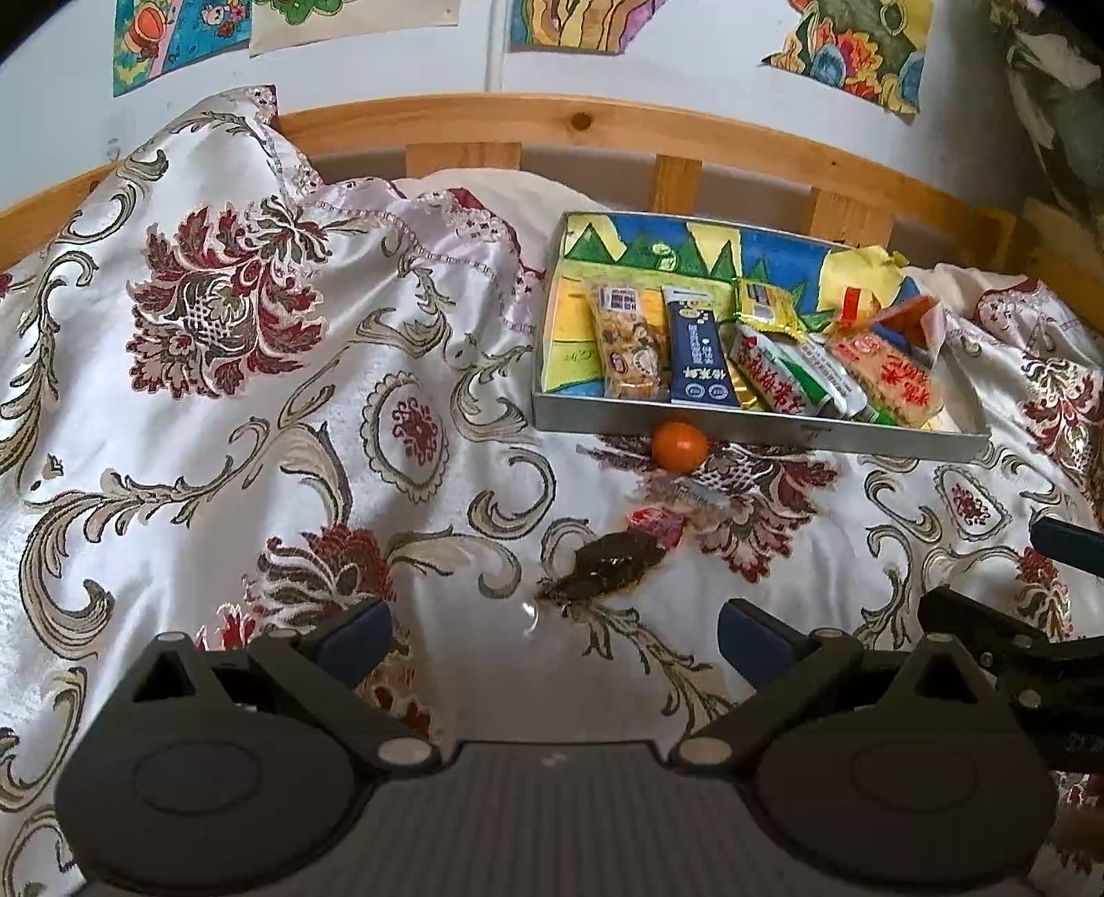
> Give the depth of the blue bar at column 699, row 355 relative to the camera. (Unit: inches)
13
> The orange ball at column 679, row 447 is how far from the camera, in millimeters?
285
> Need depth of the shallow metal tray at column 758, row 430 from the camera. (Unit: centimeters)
30
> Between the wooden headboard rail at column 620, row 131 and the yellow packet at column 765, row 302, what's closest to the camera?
yellow packet
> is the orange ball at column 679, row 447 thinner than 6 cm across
Yes
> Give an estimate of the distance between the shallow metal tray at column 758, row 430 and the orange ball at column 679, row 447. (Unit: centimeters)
6
